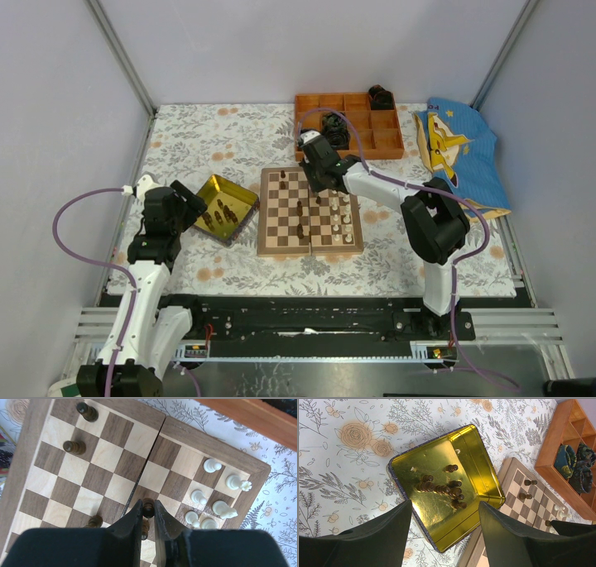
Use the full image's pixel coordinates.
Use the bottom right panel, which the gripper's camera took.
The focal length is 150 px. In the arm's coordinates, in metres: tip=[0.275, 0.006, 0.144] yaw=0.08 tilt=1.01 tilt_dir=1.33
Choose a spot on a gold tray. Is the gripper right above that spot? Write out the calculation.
Gold tray: pixel (483, 460)
Where the gripper would land: (413, 498)
Error right in the image ≈ 0.125 m
Error up in the image ≈ 0.074 m
Image right, in the arm's axes = (cos(yaw), sin(yaw)) = (cos(0.08), sin(0.08)) = (0.997, 0.080)
Image up, in the arm's axes = (-sin(yaw), cos(yaw)) = (-0.080, 0.997)
Move = error right × image right + error up × image up = 0.125 × (0.997, 0.080) + 0.074 × (-0.080, 0.997) = (0.119, 0.084) m
New position = tip + move = (0.275, 0.006) + (0.119, 0.084) = (0.394, 0.090) m
Length of the move = √(0.119² + 0.084²) = 0.146 m
Lined up (within 0.02 m)? 0.146 ≥ 0.02, so no
